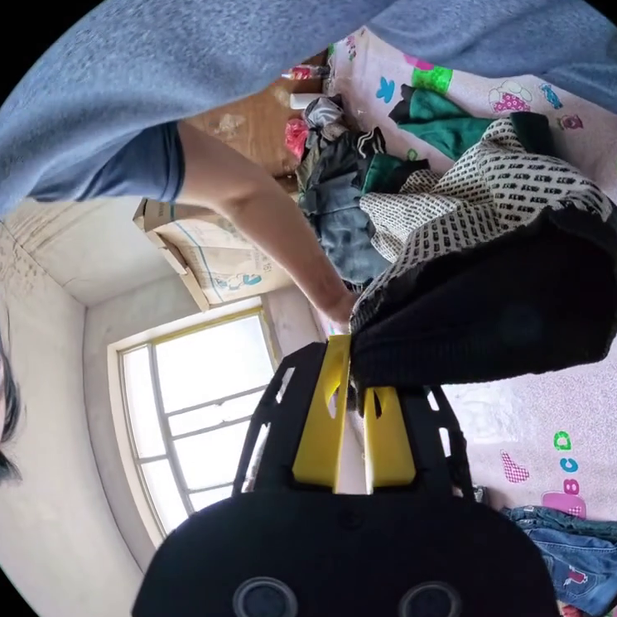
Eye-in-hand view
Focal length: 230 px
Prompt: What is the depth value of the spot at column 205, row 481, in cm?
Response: ~177.4 cm

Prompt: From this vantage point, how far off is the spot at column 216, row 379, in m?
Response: ~2.210 m

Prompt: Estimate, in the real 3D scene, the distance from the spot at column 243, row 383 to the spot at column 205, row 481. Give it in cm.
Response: ~108.0 cm

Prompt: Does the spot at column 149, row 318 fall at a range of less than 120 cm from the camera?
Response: Nope

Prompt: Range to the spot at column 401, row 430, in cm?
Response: ~6.7 cm

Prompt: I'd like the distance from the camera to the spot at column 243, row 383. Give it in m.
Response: ~2.205 m

